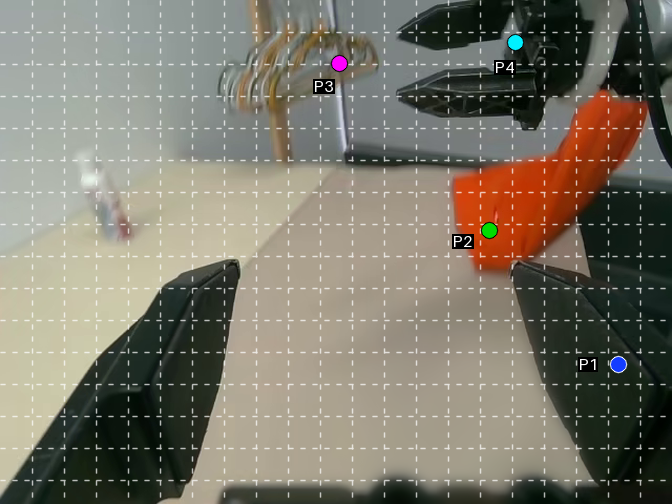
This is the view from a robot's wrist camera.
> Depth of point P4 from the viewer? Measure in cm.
24.2
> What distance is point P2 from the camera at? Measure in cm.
51.0
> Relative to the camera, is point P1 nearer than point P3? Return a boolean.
true
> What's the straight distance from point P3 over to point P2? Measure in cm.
48.9
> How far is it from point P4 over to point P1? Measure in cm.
23.5
